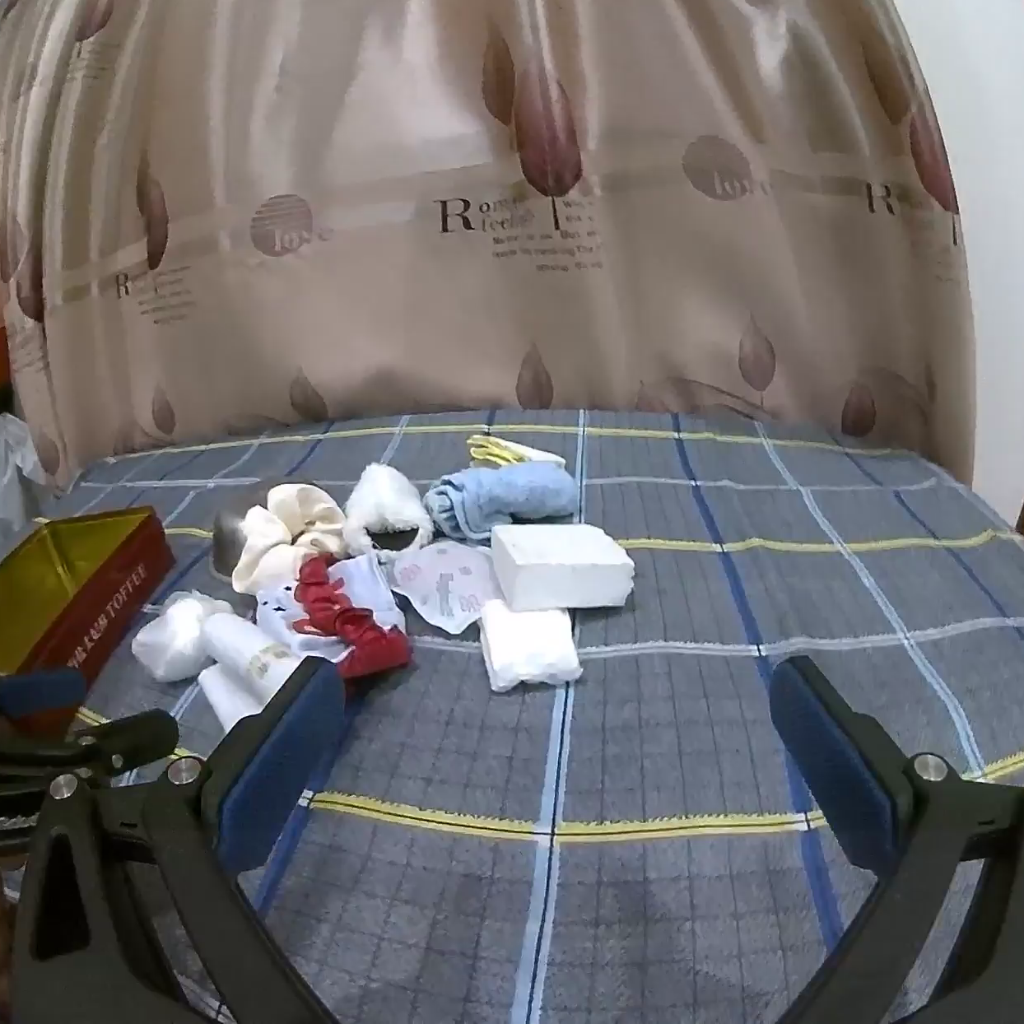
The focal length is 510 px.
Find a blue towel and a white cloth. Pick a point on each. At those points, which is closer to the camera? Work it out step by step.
Blue towel: pixel (471, 501), depth: about 34.0 cm
White cloth: pixel (526, 646), depth: about 24.4 cm
Comparison: 24.4 < 34.0
Closer: white cloth
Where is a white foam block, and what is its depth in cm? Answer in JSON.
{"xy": [544, 565], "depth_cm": 26.4}
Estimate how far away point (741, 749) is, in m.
0.195
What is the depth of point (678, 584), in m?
0.312
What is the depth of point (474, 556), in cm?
32.1
